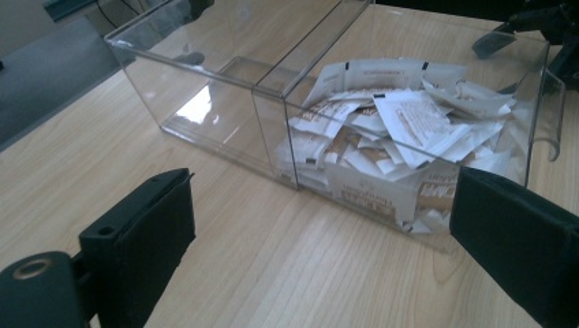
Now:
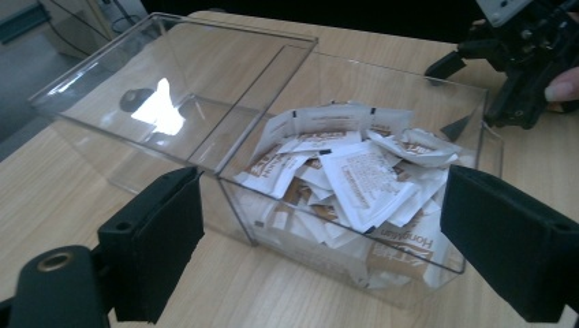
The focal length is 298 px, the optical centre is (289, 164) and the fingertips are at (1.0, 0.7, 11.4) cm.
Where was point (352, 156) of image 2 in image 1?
[405, 101]
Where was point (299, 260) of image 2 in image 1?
[344, 203]
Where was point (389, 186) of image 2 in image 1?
[442, 128]
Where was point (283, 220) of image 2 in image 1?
[333, 159]
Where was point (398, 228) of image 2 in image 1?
[449, 169]
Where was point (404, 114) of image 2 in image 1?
[456, 70]
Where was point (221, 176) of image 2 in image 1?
[287, 99]
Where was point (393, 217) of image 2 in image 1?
[446, 154]
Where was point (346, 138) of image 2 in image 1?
[396, 91]
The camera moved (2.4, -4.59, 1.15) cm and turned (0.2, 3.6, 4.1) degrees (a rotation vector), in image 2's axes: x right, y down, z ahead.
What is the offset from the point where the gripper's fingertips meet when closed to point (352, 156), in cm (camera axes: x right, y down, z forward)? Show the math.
Same point in image 1: (405, 101)
Lens distortion: small
With the camera's turn undone = (405, 101) rotated by (-0.2, -3.6, -4.1) degrees = (379, 96)
Parallax in y = 96 − 156 = -60 px
Pixels from centre = 96 − 164 = -68 px
Depth = (focal length × move down − pixels from centre × move ahead) / parallax = (298 × (-4.59) − (-68) × 1.15) / (-60) = (-1367.82 − (-78.2)) / (-60) = -1289.62 / (-60) = 21.5 cm
Right of the camera = (x − centre x) × depth / focal length = (352 − 289) × 21.5 / 298 = 4.5 cm
Down from the camera = (y − centre y) × depth / focal length = (156 − 164) × 21.5 / 298 = -0.6 cm
From the fingertips = (right, down, depth) − fingertips = (4.5, -0.6, 21.5) − (1.0, 0.7, 11.4) = (3.5, -1.3, 10.1) cm
Would closing now pinch that exact spot? no
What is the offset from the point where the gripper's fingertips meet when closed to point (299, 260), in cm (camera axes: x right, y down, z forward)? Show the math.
Same point in image 1: (344, 203)
Lens distortion: small
With the camera's turn undone = (344, 203) rotated by (-0.2, -3.6, -4.1) degrees = (328, 200)
Parallax in y = 200 − 260 = -60 px
Pixels from centre = 200 − 164 = 36 px
Depth = (focal length × move down − pixels from centre × move ahead) / parallax = (298 × (-4.59) − 36 × 1.15) / (-60) = (-1367.82 − 41.4) / (-60) = -1409.22 / (-60) = 23.5 cm
Right of the camera = (x − centre x) × depth / focal length = (299 − 289) × 23.5 / 298 = 0.8 cm
Down from the camera = (y − centre y) × depth / focal length = (260 − 164) × 23.5 / 298 = 7.6 cm
From the fingertips = (right, down, depth) − fingertips = (0.8, 7.6, 23.5) − (1.0, 0.7, 11.4) = (-0.2, 6.9, 12.1) cm
Would closing now pinch that exact spot? no
